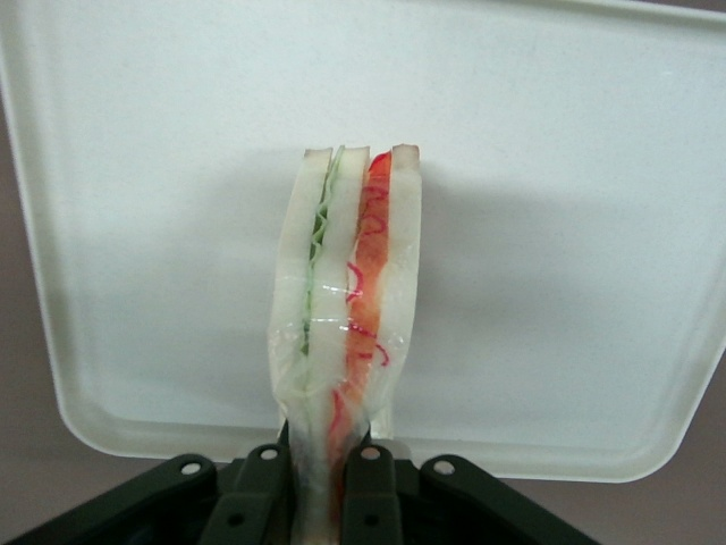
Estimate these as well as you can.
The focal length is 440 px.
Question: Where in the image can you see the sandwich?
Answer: (x=346, y=341)

